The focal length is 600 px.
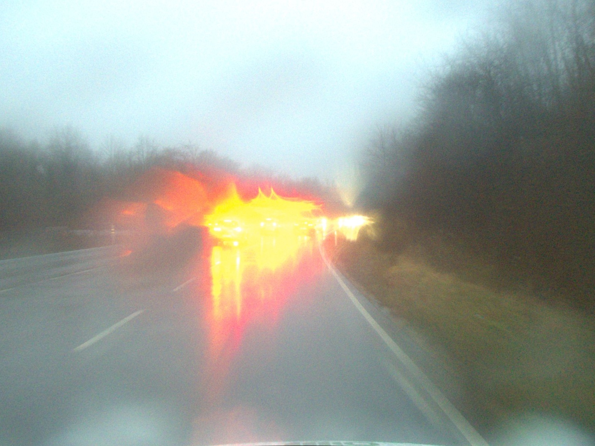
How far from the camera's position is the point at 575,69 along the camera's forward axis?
1413 centimetres

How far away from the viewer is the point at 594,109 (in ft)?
39.8

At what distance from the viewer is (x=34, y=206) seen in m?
39.6

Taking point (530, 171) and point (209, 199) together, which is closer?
point (530, 171)

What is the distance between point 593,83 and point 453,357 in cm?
770

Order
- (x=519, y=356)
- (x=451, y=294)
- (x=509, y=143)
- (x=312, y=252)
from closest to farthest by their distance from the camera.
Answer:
(x=519, y=356), (x=451, y=294), (x=509, y=143), (x=312, y=252)

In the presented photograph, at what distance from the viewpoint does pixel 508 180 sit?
19792mm

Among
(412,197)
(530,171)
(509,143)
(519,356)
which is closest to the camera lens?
(519,356)

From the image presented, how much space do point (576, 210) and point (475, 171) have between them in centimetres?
853

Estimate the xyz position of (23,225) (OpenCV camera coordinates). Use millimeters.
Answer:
(-16832, 164, 37005)

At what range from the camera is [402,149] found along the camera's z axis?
33.2m

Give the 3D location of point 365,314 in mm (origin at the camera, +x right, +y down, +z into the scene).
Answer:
(1216, 1571, 10742)

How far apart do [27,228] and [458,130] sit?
1040 inches

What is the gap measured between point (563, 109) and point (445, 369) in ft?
26.3

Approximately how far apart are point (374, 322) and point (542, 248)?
9.35 meters

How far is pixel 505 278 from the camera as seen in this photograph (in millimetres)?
17538

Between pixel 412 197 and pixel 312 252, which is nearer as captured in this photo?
pixel 412 197

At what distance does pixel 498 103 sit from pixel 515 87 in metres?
0.80

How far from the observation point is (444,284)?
15.7 metres

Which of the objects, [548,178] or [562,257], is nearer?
[562,257]

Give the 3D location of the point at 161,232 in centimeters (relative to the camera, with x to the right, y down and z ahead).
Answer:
(-1191, 83, 5265)

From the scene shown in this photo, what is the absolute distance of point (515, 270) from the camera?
56.2ft

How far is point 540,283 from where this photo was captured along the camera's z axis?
15783 millimetres
